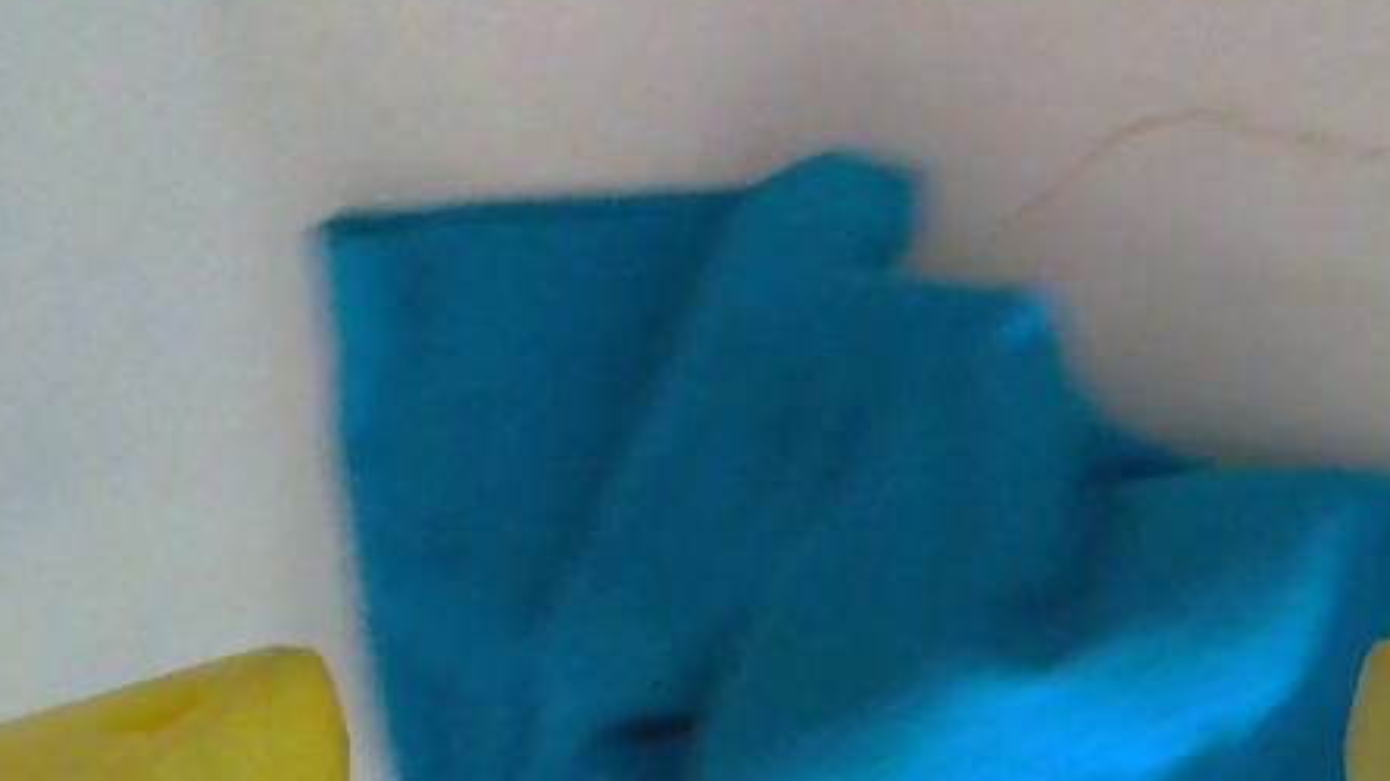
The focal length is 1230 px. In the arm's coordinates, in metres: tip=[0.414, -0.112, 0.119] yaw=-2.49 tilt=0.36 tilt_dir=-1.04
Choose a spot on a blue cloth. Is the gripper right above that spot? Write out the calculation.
Blue cloth: pixel (826, 670)
Spot straight below the gripper: (816, 471)
Gap right in the picture ≈ 0.000 m
Gap up in the picture ≈ -0.015 m
Picture right, in the arm's axes = (cos(yaw), sin(yaw)) = (cos(-2.49), sin(-2.49)) = (-0.795, -0.606)
Picture up, in the arm's axes = (-sin(yaw), cos(yaw)) = (0.606, -0.795)
Move = gap right × picture right + gap up × picture up = 0.000 × (-0.795, -0.606) + (-0.015) × (0.606, -0.795) = (-0.009, 0.012) m
Target = tip + move = (0.414, -0.112) + (-0.009, 0.012) = (0.405, -0.100) m
Length of the move = √((-0.009)² + 0.012²) = 0.015 m
Lined up (within 0.02 m)? 0.015 < 0.02, so yes
